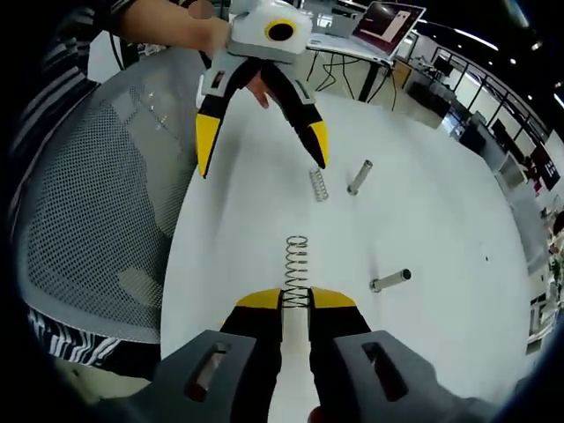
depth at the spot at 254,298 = 0.092 metres
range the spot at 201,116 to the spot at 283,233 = 0.145 metres
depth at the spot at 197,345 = 0.047 metres
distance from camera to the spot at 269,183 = 0.242 metres
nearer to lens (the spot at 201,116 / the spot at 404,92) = the spot at 201,116
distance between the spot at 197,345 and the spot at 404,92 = 5.341 metres
